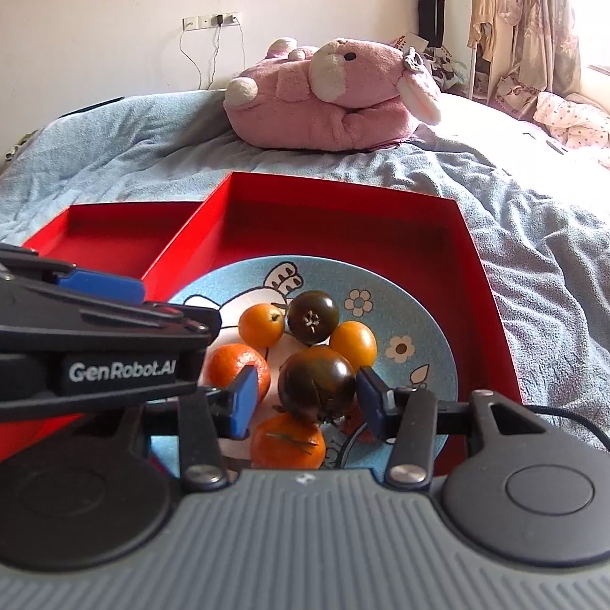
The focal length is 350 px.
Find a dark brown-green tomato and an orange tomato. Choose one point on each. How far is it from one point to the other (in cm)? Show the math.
Dark brown-green tomato: pixel (313, 314), depth: about 23.5 cm
Orange tomato: pixel (286, 441), depth: about 16.7 cm
Difference across the image: about 6.3 cm
Depth difference = 23.5 - 16.7 = 6.8 cm
Straight-line distance = sqrt(difference across the image^2 + depth difference^2) = sqrt(6.3^2 + 6.8^2) = 9.3 cm
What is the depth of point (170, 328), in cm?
9.5
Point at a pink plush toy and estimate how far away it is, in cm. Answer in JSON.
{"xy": [349, 94], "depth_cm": 53.2}
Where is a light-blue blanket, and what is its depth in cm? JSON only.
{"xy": [586, 301], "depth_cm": 29.0}
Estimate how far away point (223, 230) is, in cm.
34.8
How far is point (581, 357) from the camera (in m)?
0.235
